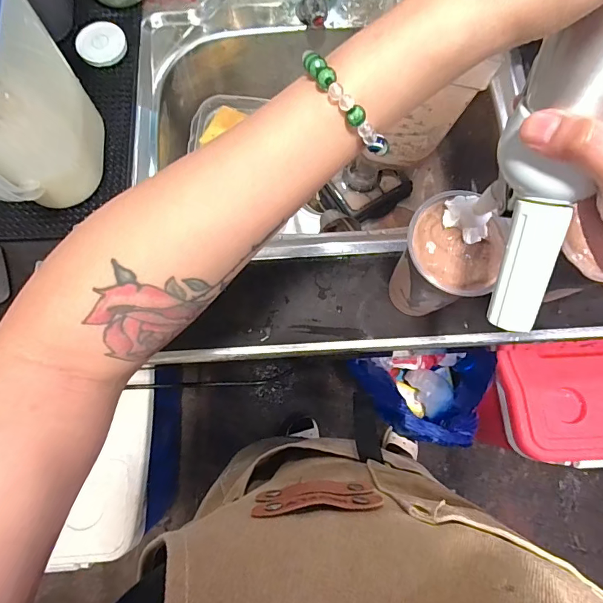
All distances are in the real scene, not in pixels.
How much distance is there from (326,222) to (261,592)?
582 millimetres

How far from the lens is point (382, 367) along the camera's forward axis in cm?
83.5

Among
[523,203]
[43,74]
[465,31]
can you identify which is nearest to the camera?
[465,31]

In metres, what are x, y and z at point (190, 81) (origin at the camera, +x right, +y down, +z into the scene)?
(-0.158, -0.313, 0.593)

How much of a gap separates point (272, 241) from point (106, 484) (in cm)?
57.8

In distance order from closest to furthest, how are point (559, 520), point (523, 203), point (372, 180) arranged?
point (523, 203) → point (372, 180) → point (559, 520)

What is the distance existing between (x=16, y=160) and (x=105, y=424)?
34.4cm

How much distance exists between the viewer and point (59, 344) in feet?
0.598

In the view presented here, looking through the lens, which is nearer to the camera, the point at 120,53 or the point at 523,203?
the point at 523,203

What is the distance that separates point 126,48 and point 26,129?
25.5 cm

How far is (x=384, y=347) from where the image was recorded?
0.486 metres

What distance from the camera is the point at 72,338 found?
0.182 metres

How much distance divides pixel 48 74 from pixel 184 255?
1.188 ft

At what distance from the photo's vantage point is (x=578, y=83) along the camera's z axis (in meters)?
0.196

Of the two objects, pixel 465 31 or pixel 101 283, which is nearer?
pixel 465 31

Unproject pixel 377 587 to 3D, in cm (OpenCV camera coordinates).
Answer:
(3.0, 11.3, 16.5)

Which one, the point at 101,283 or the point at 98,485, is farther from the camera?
the point at 98,485

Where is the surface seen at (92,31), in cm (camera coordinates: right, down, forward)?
(-28.4, -36.7, 56.7)

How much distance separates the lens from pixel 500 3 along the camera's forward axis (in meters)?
0.146

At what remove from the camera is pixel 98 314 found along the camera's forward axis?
18.2cm

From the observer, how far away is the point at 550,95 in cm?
20.4

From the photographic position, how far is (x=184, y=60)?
57.2 cm

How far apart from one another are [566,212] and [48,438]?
278 mm
